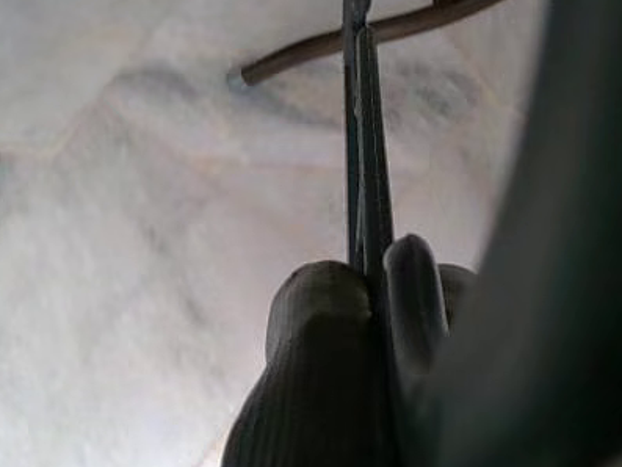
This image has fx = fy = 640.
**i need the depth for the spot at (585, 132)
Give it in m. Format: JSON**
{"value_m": 0.076}

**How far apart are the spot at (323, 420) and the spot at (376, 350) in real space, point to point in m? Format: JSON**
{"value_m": 0.017}

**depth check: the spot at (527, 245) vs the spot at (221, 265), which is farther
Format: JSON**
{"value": "spot at (221, 265)"}

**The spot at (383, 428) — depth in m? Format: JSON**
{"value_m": 0.073}

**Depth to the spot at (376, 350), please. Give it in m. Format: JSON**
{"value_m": 0.084}

